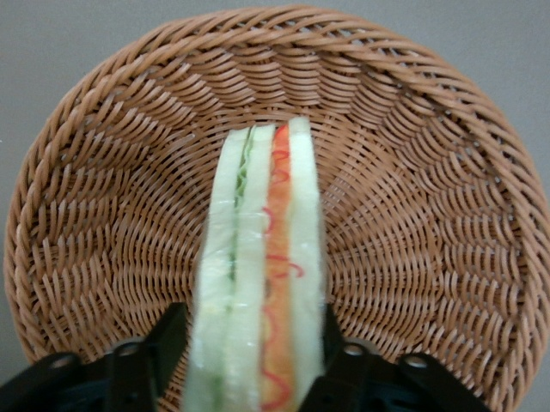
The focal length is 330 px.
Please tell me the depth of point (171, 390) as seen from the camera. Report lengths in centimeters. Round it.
24 centimeters
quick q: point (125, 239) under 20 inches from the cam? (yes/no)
yes
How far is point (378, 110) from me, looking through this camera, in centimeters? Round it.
18 centimeters
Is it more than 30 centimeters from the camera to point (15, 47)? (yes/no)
no
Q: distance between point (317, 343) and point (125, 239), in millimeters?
157 millimeters
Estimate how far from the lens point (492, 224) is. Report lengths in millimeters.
173 millimeters
